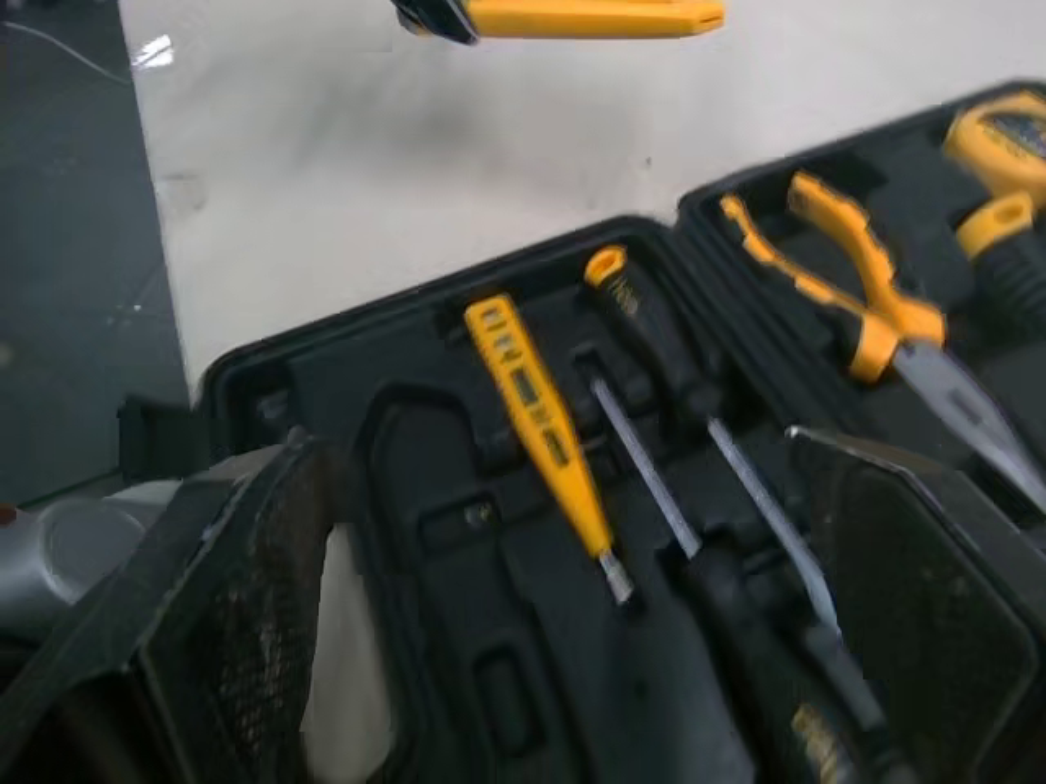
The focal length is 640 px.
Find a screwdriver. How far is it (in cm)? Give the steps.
Location: (540, 415)
Opposite edges: (533, 461), (577, 440)
Span in the image = √((577 - 533)² + (461 - 440)²) = 49 px
Real span ≈ 1.6 cm
Depth = focal length · real span / span in the image = 640 · 1.6 / 49 = 20.9 cm
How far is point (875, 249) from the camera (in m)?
0.245
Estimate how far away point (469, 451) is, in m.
0.226
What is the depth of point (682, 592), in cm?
19.2
